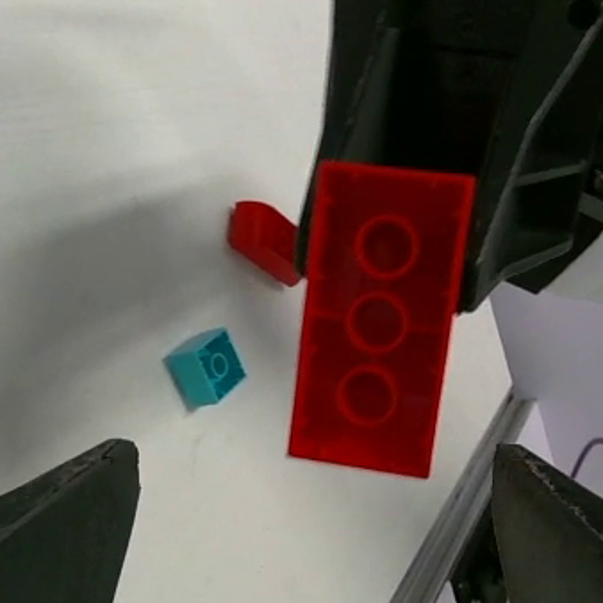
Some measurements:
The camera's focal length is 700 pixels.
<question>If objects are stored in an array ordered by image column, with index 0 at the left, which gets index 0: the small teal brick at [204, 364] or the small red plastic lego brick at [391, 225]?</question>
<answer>the small teal brick</answer>
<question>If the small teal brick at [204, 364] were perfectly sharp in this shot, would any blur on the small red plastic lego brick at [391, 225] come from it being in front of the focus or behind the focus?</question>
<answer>in front of the focus</answer>
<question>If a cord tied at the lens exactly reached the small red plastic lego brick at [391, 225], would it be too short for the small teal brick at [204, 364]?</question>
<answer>yes</answer>
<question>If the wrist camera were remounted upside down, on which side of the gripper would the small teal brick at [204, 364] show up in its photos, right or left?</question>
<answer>right</answer>
